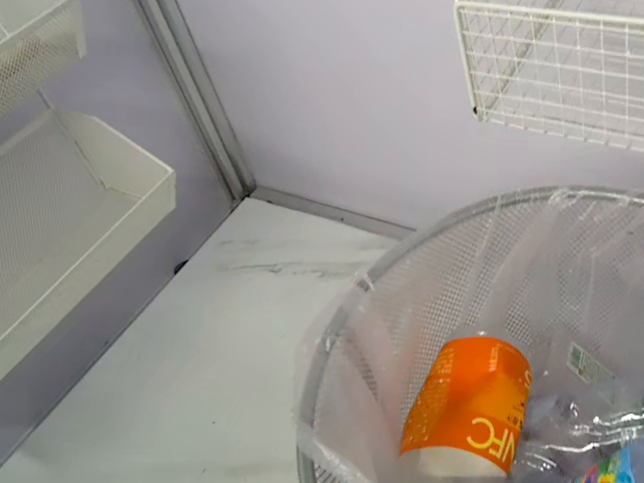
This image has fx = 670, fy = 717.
Q1. Please identify which of the spot at pixel x=367, y=7 and the spot at pixel x=532, y=476 is nearest the camera.
A1. spot at pixel x=532, y=476

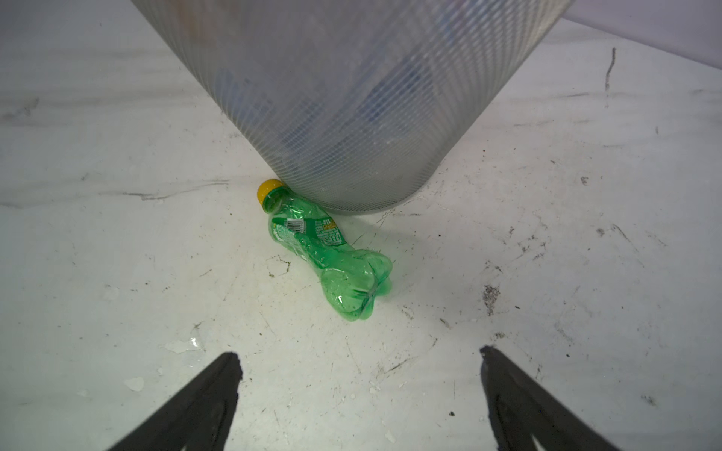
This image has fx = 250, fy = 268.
Q2. Please identify which of the spot at pixel x=399, y=113 and the spot at pixel x=639, y=94 is nearest the camera.
A2. spot at pixel x=399, y=113

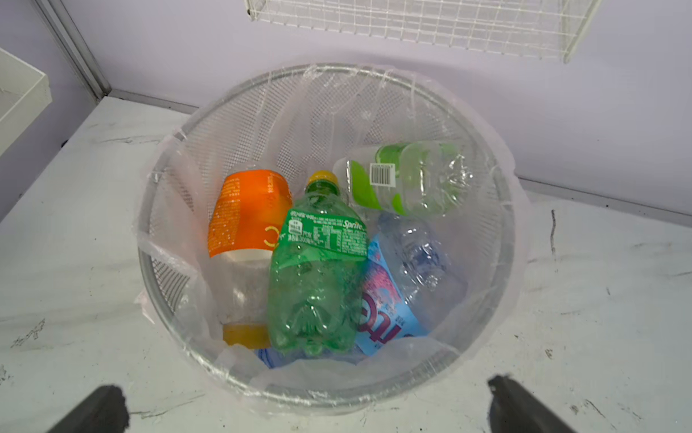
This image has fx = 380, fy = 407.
Q3. Please identify which of the spot at pixel x=278, y=277 and the spot at pixel x=553, y=383 is nearest the camera.
A3. spot at pixel x=278, y=277

